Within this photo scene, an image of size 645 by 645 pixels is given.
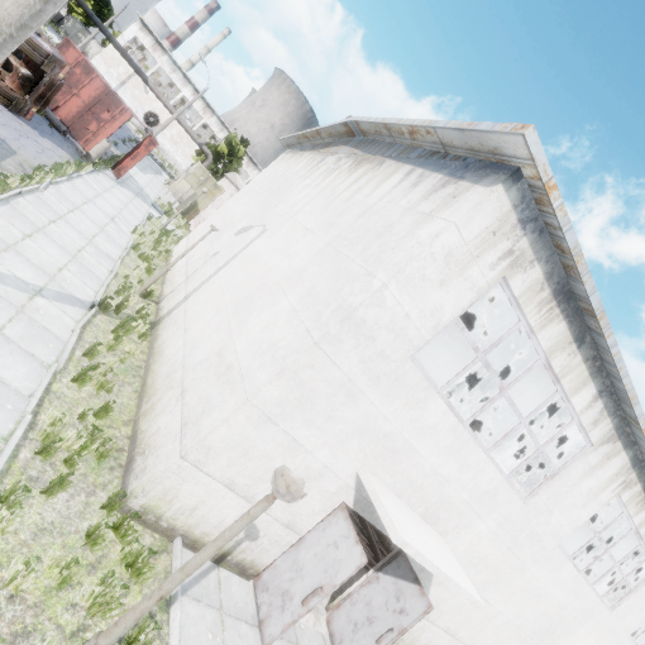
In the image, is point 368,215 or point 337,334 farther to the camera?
point 368,215

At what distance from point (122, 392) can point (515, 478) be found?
3557cm

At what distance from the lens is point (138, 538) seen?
6.28m

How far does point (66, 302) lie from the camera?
9.22m

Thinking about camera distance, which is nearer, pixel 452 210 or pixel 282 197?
pixel 452 210

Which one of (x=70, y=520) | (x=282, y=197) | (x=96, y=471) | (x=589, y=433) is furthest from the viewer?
(x=282, y=197)

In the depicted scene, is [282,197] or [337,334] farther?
[282,197]

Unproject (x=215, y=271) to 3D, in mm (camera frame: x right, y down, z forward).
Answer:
(-3251, -1602, 12366)

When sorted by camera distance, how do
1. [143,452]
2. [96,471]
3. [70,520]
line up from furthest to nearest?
[143,452], [96,471], [70,520]

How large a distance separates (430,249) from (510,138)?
190cm

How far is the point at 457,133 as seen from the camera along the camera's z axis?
22.8 feet

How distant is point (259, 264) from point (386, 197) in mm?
3678

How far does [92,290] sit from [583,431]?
491 inches

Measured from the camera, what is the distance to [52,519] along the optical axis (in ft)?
17.5

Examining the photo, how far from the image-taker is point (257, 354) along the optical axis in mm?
6946

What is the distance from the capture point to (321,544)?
7.32 m

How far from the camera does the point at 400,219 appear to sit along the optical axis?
7140 millimetres

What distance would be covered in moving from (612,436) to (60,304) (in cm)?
1291

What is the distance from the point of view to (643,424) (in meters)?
8.86

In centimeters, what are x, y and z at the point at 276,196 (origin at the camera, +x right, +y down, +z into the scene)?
(-164, -455, 1438)

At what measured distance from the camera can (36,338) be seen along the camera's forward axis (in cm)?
752

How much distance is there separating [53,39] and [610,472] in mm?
66287

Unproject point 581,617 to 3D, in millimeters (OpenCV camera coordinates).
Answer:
(8051, 9135, 12774)
